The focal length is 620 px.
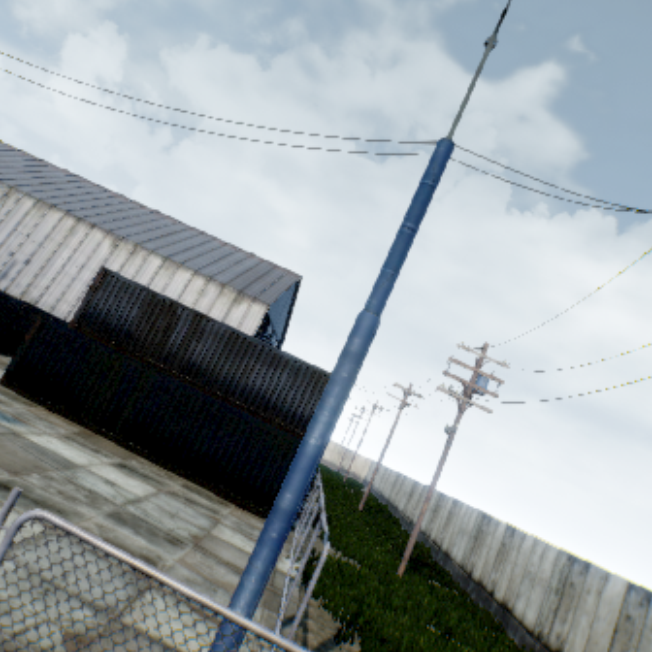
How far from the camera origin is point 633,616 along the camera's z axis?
17288mm

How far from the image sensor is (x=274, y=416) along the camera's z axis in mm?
26298

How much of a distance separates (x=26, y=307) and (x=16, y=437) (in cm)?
2285

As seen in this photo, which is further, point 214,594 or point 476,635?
point 476,635

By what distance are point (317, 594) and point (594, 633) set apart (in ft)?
27.0

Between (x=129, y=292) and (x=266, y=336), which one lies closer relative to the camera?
(x=129, y=292)

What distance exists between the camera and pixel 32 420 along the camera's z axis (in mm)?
20191

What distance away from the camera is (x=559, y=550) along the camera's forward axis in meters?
22.9

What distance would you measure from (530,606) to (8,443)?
18.3 m

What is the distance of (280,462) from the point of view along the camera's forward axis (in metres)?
23.5

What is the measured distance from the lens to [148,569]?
4.50 meters

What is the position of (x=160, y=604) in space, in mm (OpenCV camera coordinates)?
(-2730, 4438, 10560)

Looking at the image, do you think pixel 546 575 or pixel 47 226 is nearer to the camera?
pixel 546 575

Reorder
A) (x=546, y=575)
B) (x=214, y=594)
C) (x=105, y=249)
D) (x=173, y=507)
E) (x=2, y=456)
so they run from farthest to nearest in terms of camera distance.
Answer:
(x=105, y=249), (x=546, y=575), (x=173, y=507), (x=2, y=456), (x=214, y=594)

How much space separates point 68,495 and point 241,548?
16.9ft

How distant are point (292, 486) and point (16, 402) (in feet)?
58.4

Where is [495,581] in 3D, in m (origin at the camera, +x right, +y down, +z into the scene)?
(6.97, 10.42, 27.62)

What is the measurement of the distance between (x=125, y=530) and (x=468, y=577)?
2191cm

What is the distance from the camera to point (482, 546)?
3110 cm

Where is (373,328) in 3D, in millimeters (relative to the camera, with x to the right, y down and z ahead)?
(574, -6, 7903)

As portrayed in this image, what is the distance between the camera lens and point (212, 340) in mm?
26751

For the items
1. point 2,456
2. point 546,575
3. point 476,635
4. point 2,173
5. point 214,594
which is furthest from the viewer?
point 2,173

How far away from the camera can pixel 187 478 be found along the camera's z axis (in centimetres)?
2336
